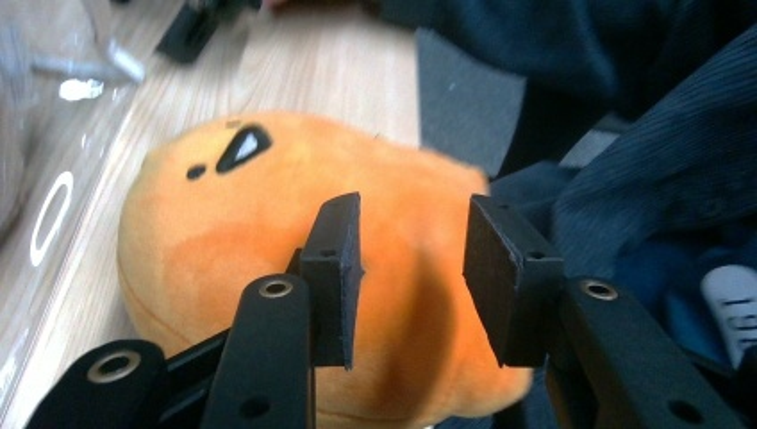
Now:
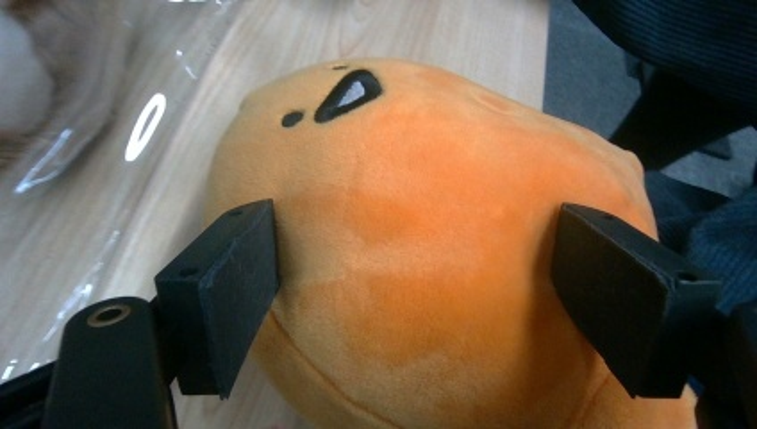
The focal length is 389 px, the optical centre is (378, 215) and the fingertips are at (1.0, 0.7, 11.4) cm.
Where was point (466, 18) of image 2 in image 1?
[342, 66]
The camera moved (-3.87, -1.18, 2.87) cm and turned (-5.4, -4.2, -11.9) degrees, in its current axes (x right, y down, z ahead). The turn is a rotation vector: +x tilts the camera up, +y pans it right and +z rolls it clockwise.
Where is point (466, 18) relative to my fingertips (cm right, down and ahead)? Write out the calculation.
In image 1: (342, 66)
Lens distortion: small
Without the rotation = (342, 66) rotated by (5.4, 4.2, 11.9) degrees = (406, 21)
Parallax in x = 406 - 466 = -60 px
Pixels from centre = 406 - 378 = 28 px
Depth = (focal length × move right - pixels from centre × move ahead) / parallax = (389 × (-3.87) - 28 × 2.87) / (-60) = (-1505.43 - 80.36) / (-60) = -1585.79 / (-60) = 26.4 cm
Right of the camera = (x - centre x) × depth / focal length = (466 - 378) × 26.4 / 389 = 6.0 cm
Down from the camera = (y - centre y) × depth / focal length = (18 - 215) × 26.4 / 389 = -13.4 cm
From the fingertips = (right, down, depth) - fingertips = (6.0, -13.4, 26.4) - (1.0, 0.7, 11.4) = (5.0, -14.1, 15.0) cm
Between the fingers? no
